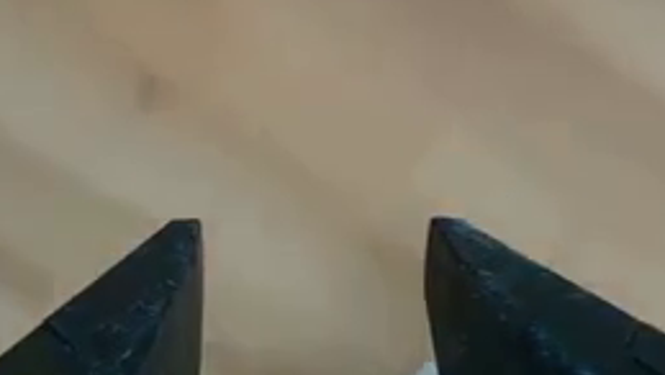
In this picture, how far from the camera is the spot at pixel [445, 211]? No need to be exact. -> Around 0.27 meters.
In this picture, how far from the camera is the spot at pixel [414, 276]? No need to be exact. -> Around 0.29 meters.
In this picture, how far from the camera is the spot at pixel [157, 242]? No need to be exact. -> Around 0.10 meters.
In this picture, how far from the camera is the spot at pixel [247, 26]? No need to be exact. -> Around 0.25 meters.
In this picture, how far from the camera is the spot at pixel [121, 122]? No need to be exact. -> Around 0.28 meters.
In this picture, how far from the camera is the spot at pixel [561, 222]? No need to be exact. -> Around 0.27 meters.
